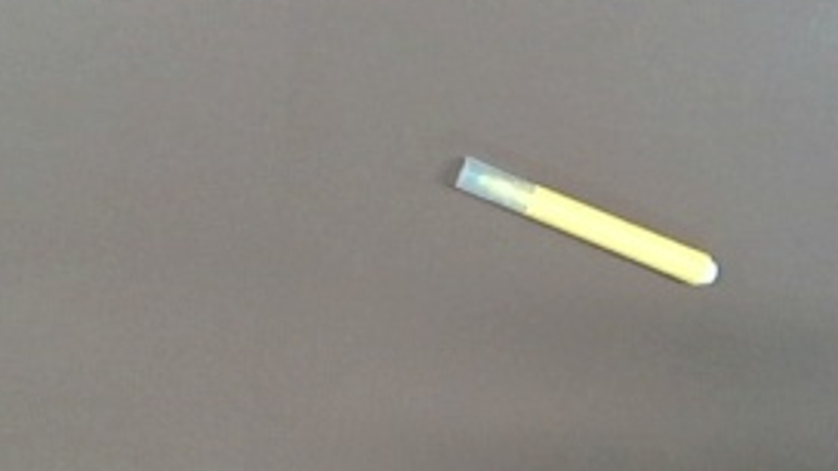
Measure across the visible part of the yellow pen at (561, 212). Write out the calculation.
Real size ≈ 13.7 cm
Edge pixels: (456, 169), (715, 277)
Size in the image = √((715 − 456)² + (277 − 169)²) = 281 px
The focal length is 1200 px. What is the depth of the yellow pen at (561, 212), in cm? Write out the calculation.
Depth = focal length × real size ÷ size in the image = 1200 × 13.7 ÷ 281 = 58.5 cm
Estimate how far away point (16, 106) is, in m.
0.56
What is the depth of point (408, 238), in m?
0.57
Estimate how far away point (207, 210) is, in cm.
56.8
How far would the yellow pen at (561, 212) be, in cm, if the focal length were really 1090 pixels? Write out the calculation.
Depth = focal length × real size ÷ size in the image = 1090 × 13.7 ÷ 281 = 53.1 cm
